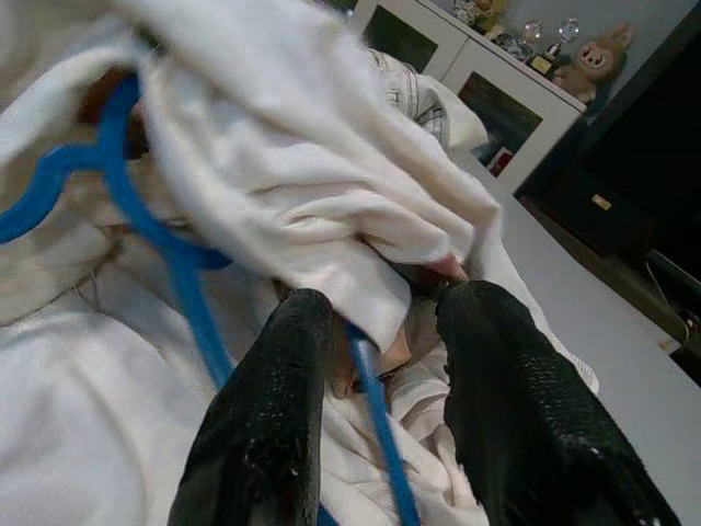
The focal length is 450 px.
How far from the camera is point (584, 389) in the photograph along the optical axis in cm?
6.5

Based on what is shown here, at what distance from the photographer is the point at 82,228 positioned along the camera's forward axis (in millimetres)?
178

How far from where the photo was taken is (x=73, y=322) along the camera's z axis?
0.167 meters

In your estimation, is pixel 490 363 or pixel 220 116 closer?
pixel 490 363

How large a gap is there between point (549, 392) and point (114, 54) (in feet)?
0.475

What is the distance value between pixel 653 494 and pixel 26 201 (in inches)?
6.41

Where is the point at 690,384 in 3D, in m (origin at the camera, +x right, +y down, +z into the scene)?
(0.441, 0.160, 0.561)

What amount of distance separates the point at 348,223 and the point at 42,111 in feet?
0.340

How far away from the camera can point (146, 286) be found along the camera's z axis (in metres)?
0.192

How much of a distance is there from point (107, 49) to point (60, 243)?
3.32 inches

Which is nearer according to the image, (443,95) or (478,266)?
(478,266)

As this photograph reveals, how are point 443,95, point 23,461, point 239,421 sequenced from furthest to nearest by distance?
point 443,95 > point 23,461 > point 239,421

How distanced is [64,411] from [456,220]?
0.548 ft

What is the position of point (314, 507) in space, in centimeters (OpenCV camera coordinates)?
(-0.5, 3.8, 6.6)

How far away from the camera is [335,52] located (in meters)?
0.169

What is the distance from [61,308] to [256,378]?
13.9 centimetres

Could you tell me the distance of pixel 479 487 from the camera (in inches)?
2.99

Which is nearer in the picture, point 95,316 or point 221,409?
point 221,409

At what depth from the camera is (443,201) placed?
0.656 feet

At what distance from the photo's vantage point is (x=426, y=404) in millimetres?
206

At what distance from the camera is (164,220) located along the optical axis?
0.157 m

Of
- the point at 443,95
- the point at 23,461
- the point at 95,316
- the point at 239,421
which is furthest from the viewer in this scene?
the point at 443,95

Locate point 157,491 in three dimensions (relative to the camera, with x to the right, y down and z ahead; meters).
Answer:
(-0.061, 0.074, 0.140)
